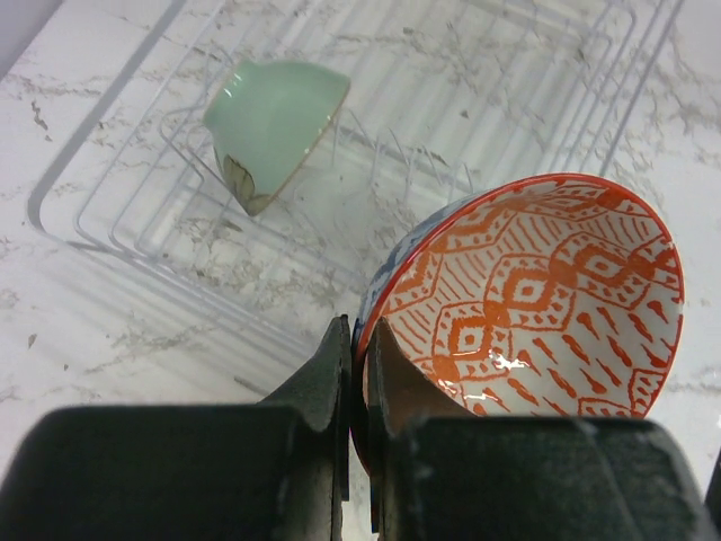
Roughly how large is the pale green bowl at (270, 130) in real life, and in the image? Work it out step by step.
Physical size ≈ 9.2 cm
Opposite edges: (223, 177), (307, 63)
Size in the image = √((307 - 223)² + (177 - 63)²) = 142 px
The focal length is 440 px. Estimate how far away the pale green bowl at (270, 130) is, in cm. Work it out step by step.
Depth = focal length × physical size / size in the image = 440 × 9.2 / 142 = 28.5 cm
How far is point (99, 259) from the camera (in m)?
0.374
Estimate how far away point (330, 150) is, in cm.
39.5
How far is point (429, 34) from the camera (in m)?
0.421
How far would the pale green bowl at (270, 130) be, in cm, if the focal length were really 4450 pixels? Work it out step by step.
Depth = focal length × physical size / size in the image = 4450 × 9.2 / 142 = 288.3 cm
